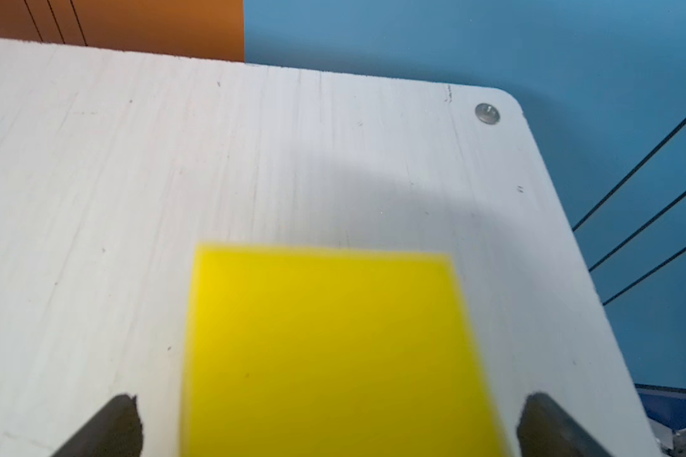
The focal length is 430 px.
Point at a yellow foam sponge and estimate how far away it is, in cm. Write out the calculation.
Pixel: (344, 452)
Opposite edges: (183, 405), (490, 405)
Apparent size = 490 - 183 = 307 px
Actual size: about 6.6 cm
Depth = focal length * actual size / apparent size = 430 * 6.6 / 307 = 9.2 cm
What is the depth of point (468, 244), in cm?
15.8
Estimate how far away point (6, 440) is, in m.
0.10
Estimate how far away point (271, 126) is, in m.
0.18
